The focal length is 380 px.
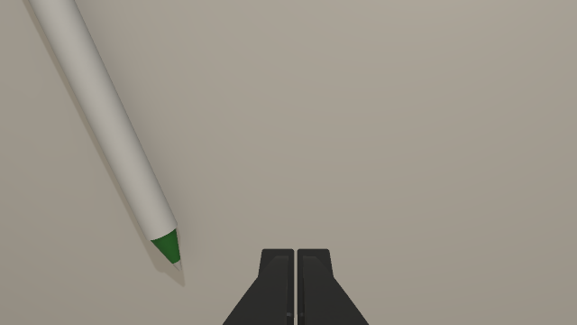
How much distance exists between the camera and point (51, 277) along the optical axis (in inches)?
6.90

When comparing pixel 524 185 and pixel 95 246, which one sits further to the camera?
pixel 95 246

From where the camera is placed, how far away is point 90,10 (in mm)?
138

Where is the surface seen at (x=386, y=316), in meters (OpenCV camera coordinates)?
(0.044, 0.069, 0.170)

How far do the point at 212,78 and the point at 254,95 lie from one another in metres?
0.017

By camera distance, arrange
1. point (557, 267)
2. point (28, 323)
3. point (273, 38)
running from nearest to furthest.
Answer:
point (273, 38)
point (557, 267)
point (28, 323)

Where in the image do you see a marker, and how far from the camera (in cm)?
(109, 121), 13.7 cm

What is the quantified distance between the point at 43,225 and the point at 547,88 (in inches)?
8.29

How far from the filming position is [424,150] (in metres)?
0.146

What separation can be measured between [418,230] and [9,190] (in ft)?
0.572

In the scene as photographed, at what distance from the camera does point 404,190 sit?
152 mm

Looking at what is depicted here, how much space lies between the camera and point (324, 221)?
0.158 metres

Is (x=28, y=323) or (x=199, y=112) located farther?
(x=28, y=323)

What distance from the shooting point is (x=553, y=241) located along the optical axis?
0.506 feet

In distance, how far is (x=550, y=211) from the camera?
15.1 centimetres

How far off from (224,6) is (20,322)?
0.585 ft

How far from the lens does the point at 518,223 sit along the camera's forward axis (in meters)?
0.153

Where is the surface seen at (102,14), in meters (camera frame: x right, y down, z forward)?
(-0.068, -0.054, 0.139)
